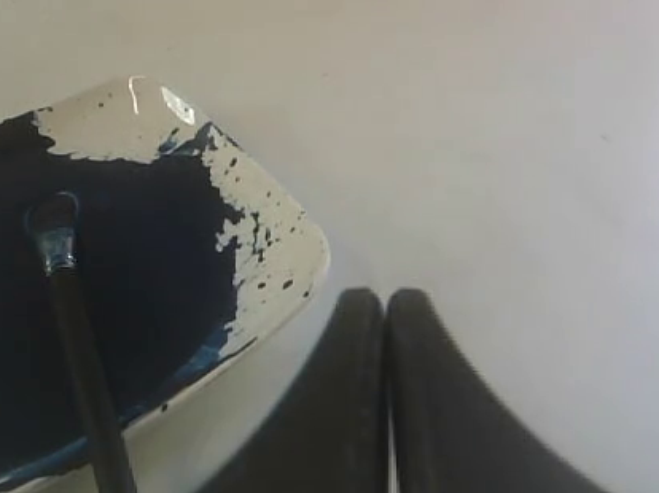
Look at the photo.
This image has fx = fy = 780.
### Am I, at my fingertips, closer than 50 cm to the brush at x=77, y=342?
yes

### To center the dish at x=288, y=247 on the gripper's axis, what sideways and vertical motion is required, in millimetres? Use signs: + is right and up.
(-35, -93)

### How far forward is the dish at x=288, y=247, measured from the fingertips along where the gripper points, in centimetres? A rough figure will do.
21

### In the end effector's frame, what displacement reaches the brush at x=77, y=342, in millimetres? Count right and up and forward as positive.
(-122, -121, 180)

